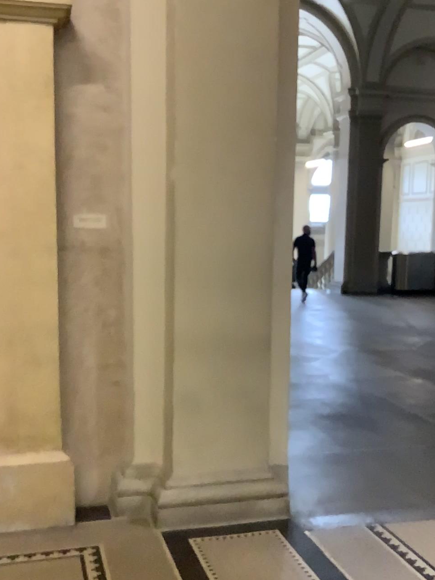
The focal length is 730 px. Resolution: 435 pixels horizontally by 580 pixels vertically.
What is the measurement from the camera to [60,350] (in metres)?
4.03

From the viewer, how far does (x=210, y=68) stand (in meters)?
3.70

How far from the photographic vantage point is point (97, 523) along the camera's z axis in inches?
150

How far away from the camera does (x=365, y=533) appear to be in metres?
3.73

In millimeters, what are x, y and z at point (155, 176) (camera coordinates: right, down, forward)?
(-318, -579, 3801)

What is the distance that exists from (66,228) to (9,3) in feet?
3.67

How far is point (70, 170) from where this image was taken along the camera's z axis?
12.9 feet

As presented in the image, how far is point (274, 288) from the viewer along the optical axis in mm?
4109

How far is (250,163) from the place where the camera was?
154 inches

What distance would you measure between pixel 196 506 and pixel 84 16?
2595mm

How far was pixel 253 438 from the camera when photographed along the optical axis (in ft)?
13.3

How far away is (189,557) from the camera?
3.44 m

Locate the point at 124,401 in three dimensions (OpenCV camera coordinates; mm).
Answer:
(-514, 617, 4055)

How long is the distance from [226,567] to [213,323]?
1214 millimetres

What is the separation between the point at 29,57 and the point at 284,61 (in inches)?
51.9

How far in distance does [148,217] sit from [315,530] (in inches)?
72.8

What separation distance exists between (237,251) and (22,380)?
1280 millimetres

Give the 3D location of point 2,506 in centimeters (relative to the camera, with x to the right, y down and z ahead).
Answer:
(-110, 111, 371)
